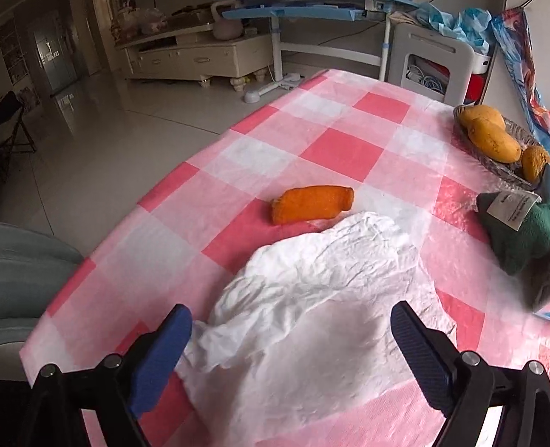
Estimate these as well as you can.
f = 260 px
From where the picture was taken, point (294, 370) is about 10.7 cm away.
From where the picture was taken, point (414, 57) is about 80.3 cm away.
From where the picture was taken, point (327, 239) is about 14.1 cm away.
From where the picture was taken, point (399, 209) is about 16.5 cm away.
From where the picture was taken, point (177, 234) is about 16.2 cm away.
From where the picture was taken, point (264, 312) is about 10.9 cm away.
